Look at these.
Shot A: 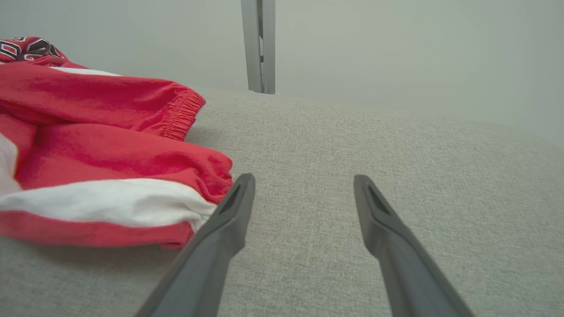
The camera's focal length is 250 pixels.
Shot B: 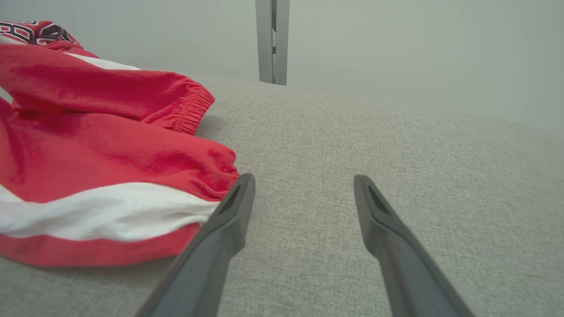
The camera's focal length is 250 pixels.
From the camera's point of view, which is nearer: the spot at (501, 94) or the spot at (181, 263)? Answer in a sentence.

I'd say the spot at (181, 263).

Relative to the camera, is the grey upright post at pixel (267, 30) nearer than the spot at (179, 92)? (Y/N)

N

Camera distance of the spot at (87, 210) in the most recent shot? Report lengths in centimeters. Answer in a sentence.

It's 12.7 centimeters away.

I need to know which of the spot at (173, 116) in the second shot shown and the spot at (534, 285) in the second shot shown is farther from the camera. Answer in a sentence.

The spot at (173, 116) in the second shot shown is more distant.

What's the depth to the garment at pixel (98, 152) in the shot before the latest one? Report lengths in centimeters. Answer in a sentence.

The depth is 18.8 centimeters.

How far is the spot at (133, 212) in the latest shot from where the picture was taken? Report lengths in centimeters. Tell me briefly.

Roughly 12.4 centimeters.

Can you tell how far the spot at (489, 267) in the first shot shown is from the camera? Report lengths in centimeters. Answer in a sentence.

The depth is 16.3 centimeters.

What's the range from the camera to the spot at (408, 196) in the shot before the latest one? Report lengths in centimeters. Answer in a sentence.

That's 21.3 centimeters.

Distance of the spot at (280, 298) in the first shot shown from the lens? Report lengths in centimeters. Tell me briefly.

Estimated at 14.9 centimeters.

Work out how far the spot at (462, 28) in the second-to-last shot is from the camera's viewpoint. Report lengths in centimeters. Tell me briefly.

52.4 centimeters from the camera.

